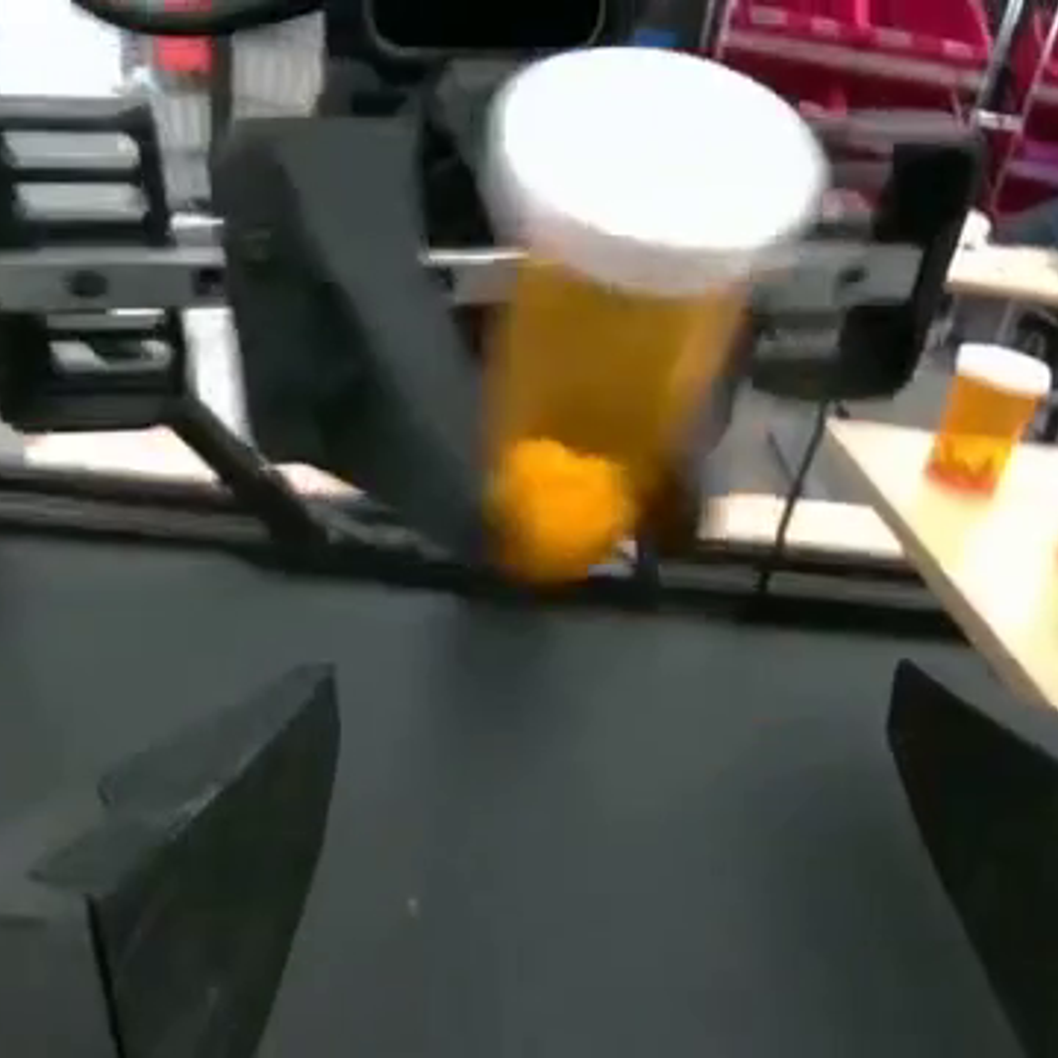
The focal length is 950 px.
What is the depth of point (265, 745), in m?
0.083
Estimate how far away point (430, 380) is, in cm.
13.2
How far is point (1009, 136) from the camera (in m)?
3.942
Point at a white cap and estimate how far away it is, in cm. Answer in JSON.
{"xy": [997, 365], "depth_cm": 48.4}
